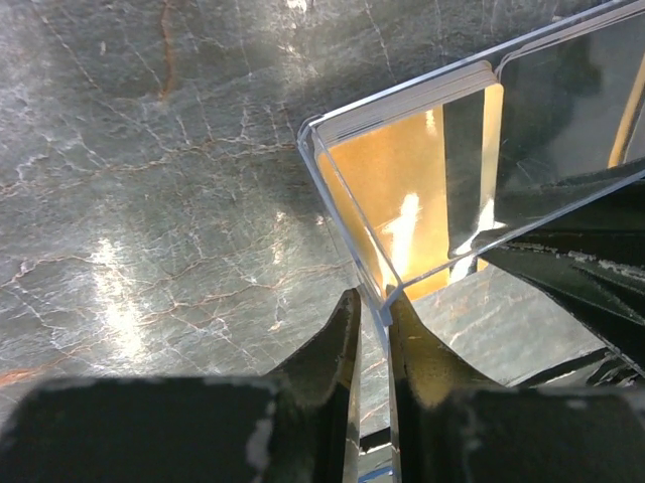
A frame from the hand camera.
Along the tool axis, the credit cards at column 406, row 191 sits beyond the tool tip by 21 mm.
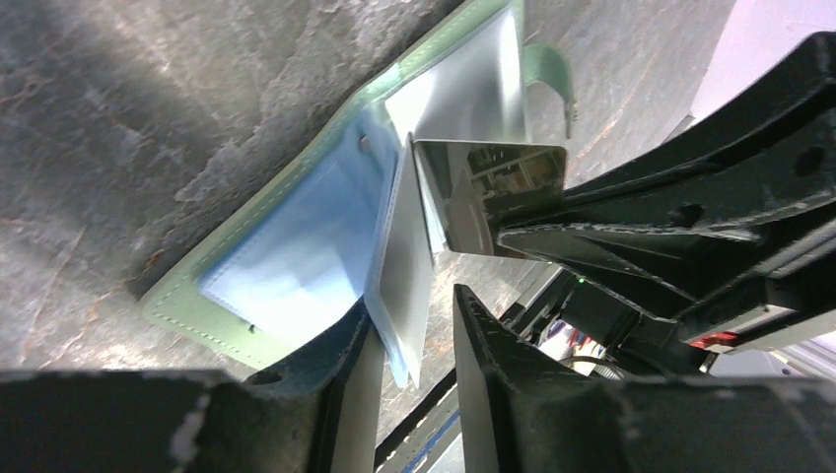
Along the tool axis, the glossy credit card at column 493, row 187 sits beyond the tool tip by 43 mm.
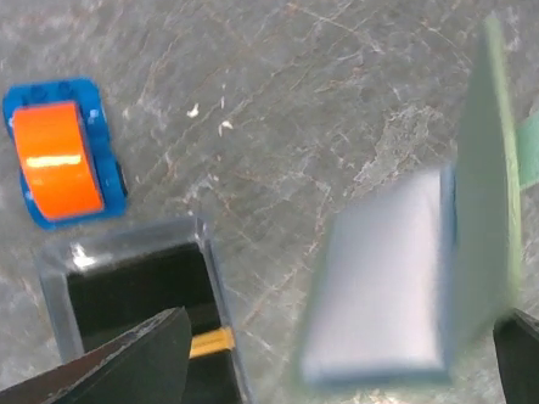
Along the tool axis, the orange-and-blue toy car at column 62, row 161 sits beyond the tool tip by 139 mm.
